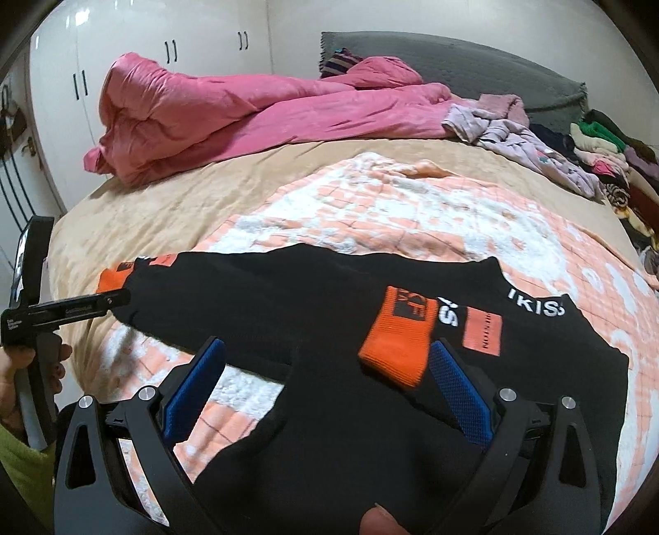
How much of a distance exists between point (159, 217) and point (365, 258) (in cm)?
41.0

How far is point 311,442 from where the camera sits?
0.145m

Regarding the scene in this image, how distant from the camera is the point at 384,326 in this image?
20.9cm

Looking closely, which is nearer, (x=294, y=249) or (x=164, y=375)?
(x=164, y=375)

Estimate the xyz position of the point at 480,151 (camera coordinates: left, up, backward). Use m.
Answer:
(-0.509, 0.396, -0.661)

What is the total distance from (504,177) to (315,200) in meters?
0.513

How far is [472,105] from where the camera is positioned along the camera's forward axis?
3.541ft

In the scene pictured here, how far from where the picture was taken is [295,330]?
211 mm

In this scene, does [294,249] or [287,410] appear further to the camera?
[294,249]

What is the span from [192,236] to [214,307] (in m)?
0.173

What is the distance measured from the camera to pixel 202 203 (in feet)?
1.411

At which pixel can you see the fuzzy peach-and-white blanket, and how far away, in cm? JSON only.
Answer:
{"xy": [390, 214], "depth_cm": 36.1}

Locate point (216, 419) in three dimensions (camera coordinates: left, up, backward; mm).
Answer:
(90, -120, -164)

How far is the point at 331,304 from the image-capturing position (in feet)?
0.748

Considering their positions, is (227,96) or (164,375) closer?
(164,375)

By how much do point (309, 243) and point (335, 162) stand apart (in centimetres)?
32.7

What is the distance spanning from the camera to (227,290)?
0.252 m

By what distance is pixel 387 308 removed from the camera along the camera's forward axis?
8.53 inches
